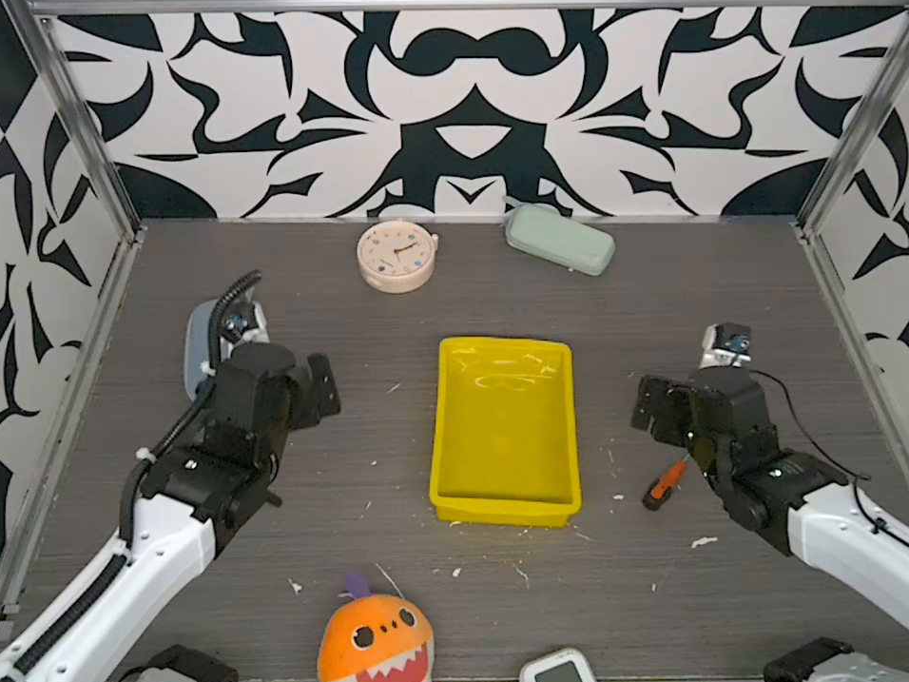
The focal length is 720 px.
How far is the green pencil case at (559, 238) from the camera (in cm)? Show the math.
Real span ≈ 19.9 cm
Edges: (504, 216), (614, 259)
Apparent span = √((614 - 504)² + (259 - 216)²) = 118 px
Distance from the camera = focal length × real span / apparent span = 720 × 19.9 / 118 = 121.4 cm
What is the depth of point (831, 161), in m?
1.187
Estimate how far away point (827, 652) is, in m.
0.668
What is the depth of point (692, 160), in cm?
119.3
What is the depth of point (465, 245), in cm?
120.4
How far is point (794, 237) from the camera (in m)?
1.242
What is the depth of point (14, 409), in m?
0.967
